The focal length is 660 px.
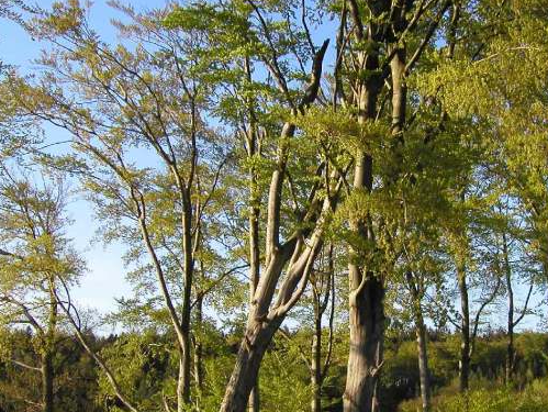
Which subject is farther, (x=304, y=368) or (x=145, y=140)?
(x=304, y=368)

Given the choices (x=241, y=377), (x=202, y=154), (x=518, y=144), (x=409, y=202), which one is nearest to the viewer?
(x=409, y=202)

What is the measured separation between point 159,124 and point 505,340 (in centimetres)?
4071

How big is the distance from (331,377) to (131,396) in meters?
5.40

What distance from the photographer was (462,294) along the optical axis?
20729mm

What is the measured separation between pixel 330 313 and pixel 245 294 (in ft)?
9.72

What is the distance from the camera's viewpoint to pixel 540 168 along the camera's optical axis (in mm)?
16503

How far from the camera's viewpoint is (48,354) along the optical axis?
2071cm

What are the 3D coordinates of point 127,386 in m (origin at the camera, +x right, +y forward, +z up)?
(-3.64, 16.71, -4.51)

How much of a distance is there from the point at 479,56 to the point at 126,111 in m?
7.07

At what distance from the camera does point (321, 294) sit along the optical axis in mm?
17669

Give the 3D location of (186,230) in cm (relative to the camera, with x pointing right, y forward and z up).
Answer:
(-180, 1366, -50)

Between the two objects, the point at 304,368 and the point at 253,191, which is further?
the point at 304,368

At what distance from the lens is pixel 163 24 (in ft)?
37.6

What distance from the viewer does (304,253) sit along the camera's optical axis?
1025cm

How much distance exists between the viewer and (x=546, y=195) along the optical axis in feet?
54.7

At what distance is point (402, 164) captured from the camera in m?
8.29

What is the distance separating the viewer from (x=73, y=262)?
16.8 m

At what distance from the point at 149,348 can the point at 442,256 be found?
8.38 meters

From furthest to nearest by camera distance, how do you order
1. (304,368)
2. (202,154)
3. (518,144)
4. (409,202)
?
1. (304,368)
2. (202,154)
3. (518,144)
4. (409,202)

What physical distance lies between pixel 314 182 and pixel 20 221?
893 centimetres

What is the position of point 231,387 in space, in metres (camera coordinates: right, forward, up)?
(-0.63, 9.83, -2.70)

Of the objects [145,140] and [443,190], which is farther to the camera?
[145,140]
